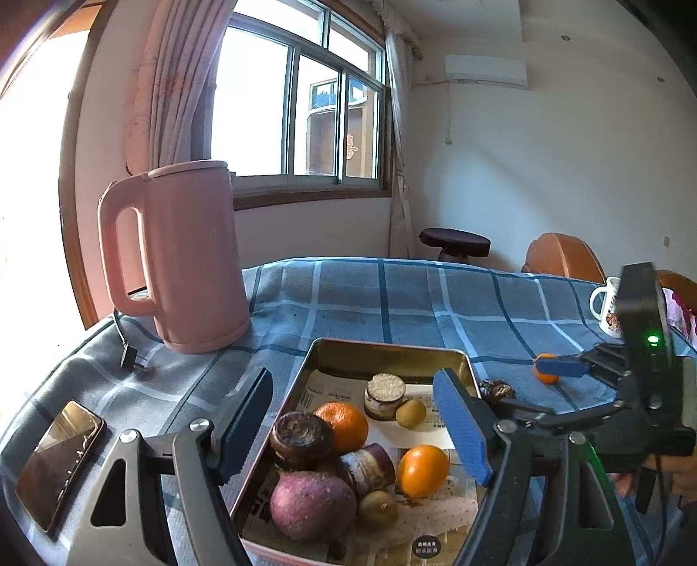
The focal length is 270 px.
Find how much deeper point (537, 264) is than point (292, 515) in this image. [millimetres] Tell me briefly.
1423 millimetres farther.
Which of point (173, 488) and point (564, 192) is at the greater distance from the camera? Tell me briefly.
I think point (564, 192).
Which is farther away in this picture, point (328, 319) or point (149, 255)? Tell me briefly.
My answer is point (328, 319).
How far into the scene is point (216, 242), counting from the camera, in millimetres? Tell me briefly.
About 280 millimetres.
Distance of point (292, 515) relative to point (564, 192), in millimetres? Tell me briefly.
Straight line: 2745 millimetres.
How much is the distance from point (537, 264) to point (328, 319), in millimetres? Tell me briefly.
My estimate is 1783 millimetres.
